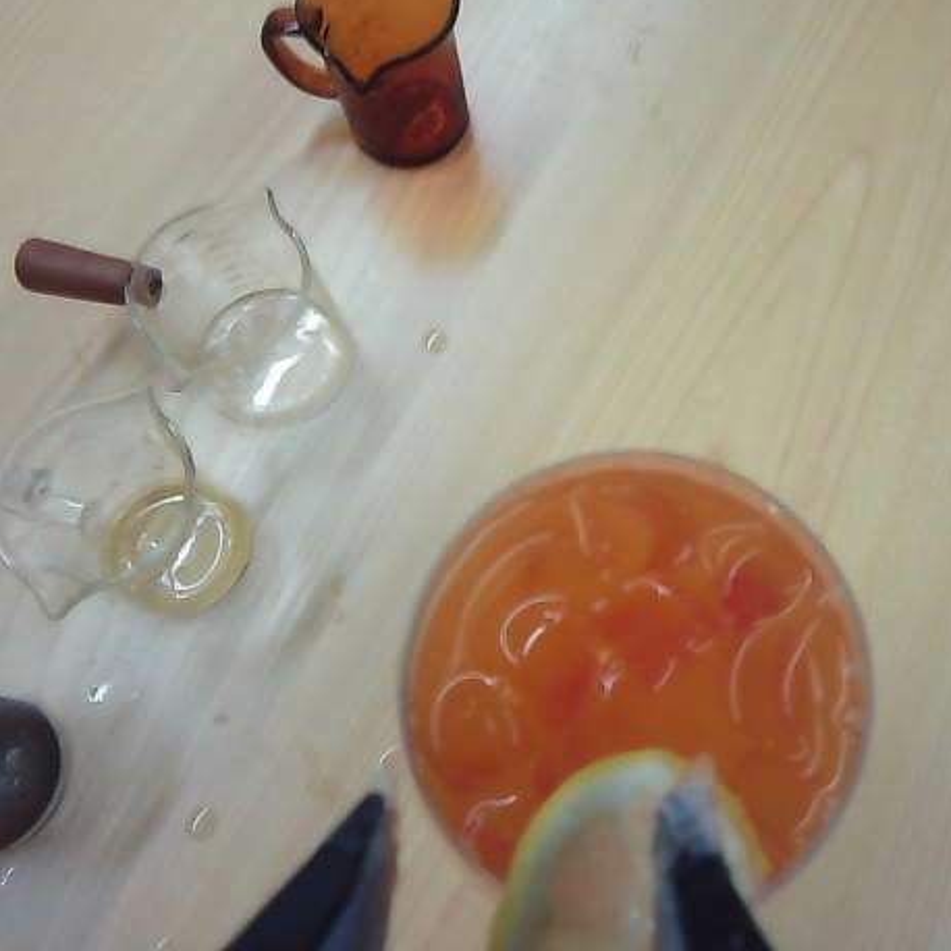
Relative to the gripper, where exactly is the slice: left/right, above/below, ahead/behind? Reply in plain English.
I can touch the slice with my fingertips by moving 0.004 metres right, 0.009 metres down and 0.003 metres forward.

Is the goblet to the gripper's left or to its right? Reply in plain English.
Measured against the claw, the goblet lies right.

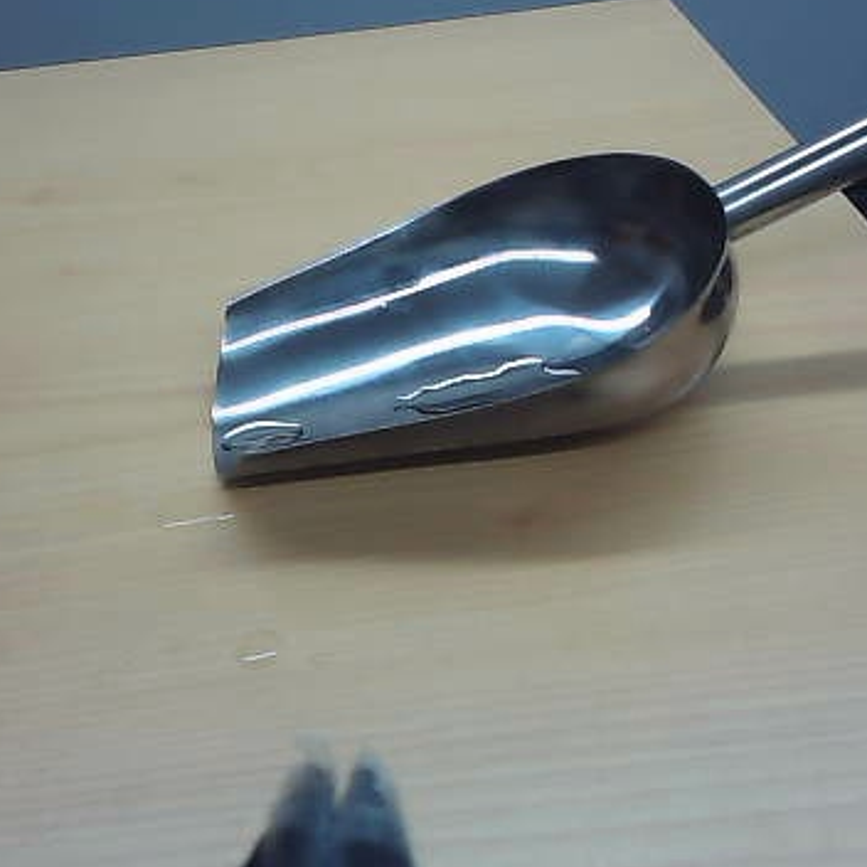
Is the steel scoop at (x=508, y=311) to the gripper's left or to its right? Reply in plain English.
Measured against the claw, the steel scoop lies right.

